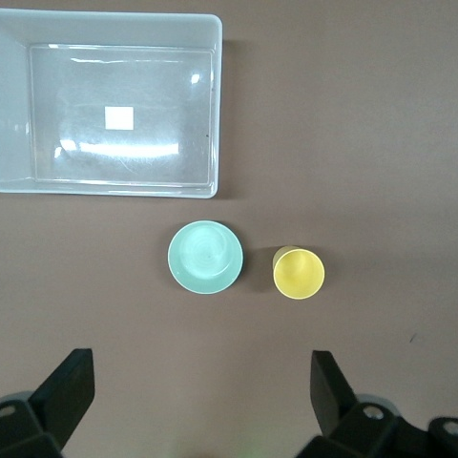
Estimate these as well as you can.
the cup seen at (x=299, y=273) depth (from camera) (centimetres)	60.6
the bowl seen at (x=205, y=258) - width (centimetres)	12.6
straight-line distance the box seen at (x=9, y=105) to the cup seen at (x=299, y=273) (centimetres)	51.3
